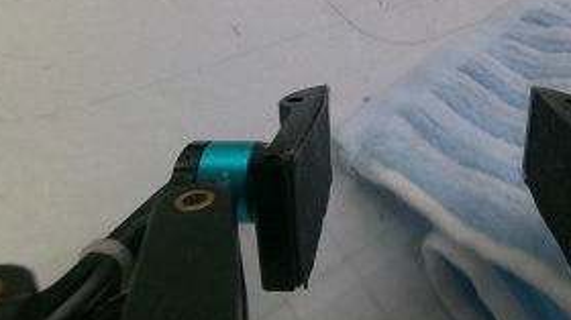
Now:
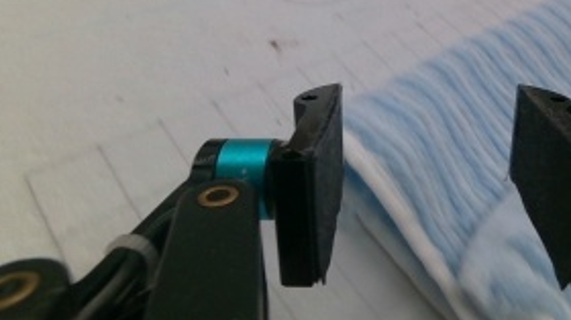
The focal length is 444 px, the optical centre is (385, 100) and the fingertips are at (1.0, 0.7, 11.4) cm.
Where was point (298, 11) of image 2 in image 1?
[393, 53]
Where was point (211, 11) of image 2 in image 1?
[293, 58]
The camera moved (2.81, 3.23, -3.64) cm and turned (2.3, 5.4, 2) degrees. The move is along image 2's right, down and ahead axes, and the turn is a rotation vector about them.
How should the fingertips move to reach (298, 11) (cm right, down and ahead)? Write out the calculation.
In image 1: (393, 53)
Lens distortion: small
With the camera's turn undone = (393, 53) rotated by (-2.3, -5.4, -2) degrees = (350, 71)
Shift in y = 71 - 11 = 60 px
Pixels from centre = 71 - 100 = -29 px
Depth = (focal length * move down - pixels from centre * move ahead) / shift = (444 * 3.23 - (-29) * (-3.64)) / 60 = (1434.12 - 105.56) / 60 = 1328.56 / 60 = 22.1 cm
Right of the camera = (x - centre x) * depth / focal length = (298 - 385) * 22.1 / 444 = -4.3 cm
Down from the camera = (y - centre y) * depth / focal length = (11 - 100) * 22.1 / 444 = -4.4 cm
Offset = (right, down, depth) - fingertips = (-4.3, -4.4, 22.1) - (1.0, 0.7, 11.4) = (-5.3, -5.1, 10.7) cm
Between the fingers? no
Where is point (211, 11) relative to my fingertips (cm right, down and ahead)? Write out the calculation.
In image 1: (293, 58)
Lens distortion: small
With the camera's turn undone = (293, 58) rotated by (-2.3, -5.4, -2) degrees = (248, 79)
Shift in y = 79 - 11 = 68 px
Pixels from centre = 79 - 100 = -21 px
Depth = (focal length * move down - pixels from centre * move ahead) / shift = (444 * 3.23 - (-21) * (-3.64)) / 68 = (1434.12 - 76.44) / 68 = 1357.68 / 68 = 20.0 cm
Right of the camera = (x - centre x) * depth / focal length = (211 - 385) * 20.0 / 444 = -7.8 cm
Down from the camera = (y - centre y) * depth / focal length = (11 - 100) * 20.0 / 444 = -4.0 cm
Offset = (right, down, depth) - fingertips = (-7.8, -4.0, 20.0) - (1.0, 0.7, 11.4) = (-8.8, -4.7, 8.6) cm
Between the fingers? no
